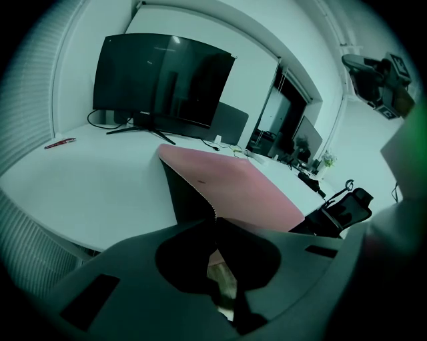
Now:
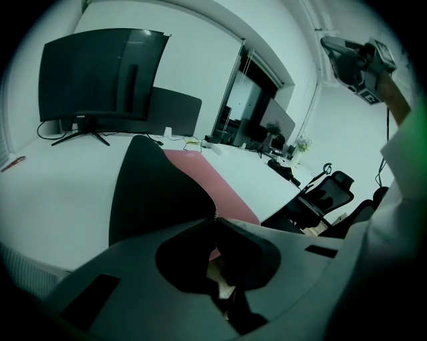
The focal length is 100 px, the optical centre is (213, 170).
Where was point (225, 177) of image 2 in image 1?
[273, 183]
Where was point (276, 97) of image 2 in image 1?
[305, 112]
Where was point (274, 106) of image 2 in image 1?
[304, 121]
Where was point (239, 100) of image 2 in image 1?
[271, 113]
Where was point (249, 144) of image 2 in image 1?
[280, 156]
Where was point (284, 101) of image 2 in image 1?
[312, 116]
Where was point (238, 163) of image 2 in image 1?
[276, 172]
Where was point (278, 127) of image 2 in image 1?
[307, 141]
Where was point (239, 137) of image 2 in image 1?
[273, 149]
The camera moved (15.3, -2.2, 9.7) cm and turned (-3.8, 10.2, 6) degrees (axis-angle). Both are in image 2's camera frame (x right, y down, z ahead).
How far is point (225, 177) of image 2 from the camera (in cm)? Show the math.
In image 1: (273, 183)
Lens distortion: too large to triangulate
Estimated depth ≈ 37.0 cm
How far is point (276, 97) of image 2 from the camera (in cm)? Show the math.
In image 1: (305, 112)
Lens distortion: too large to triangulate
Estimated depth ≈ 114.3 cm
